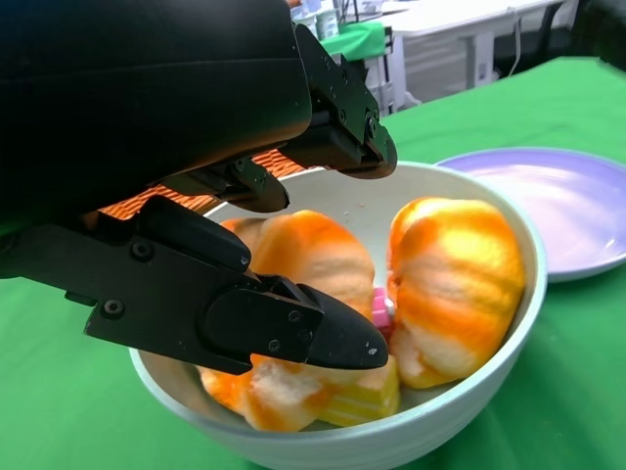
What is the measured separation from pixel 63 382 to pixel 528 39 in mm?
1957

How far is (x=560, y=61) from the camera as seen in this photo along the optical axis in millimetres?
717

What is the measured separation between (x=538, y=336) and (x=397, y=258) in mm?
117

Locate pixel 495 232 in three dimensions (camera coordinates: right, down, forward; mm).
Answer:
(93, -2, 203)

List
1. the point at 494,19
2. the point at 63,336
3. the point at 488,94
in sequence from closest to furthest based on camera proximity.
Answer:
the point at 63,336 → the point at 488,94 → the point at 494,19

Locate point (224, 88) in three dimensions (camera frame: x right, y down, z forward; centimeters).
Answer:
(-2.0, -3.0, 7.9)

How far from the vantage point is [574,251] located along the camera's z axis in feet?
1.017

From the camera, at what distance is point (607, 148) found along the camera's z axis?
0.426 m

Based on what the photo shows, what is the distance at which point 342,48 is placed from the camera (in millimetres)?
1001

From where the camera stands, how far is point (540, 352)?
239 mm

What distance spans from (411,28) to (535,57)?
2.874 ft

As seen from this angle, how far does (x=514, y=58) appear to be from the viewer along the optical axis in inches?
61.41

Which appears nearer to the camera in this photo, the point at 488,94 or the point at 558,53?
the point at 488,94

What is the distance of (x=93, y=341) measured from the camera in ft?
1.061

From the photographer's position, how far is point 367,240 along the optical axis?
313mm

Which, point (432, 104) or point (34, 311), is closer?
point (34, 311)

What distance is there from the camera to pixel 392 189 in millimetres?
301

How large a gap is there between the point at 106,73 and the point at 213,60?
2.1cm

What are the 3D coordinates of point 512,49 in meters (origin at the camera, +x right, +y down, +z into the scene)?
(0.782, -0.758, 1.540)

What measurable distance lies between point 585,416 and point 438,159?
336 mm

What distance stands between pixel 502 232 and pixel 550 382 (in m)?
0.096

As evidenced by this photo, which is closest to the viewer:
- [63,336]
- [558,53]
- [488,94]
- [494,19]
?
[63,336]

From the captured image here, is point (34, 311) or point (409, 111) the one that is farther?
point (409, 111)
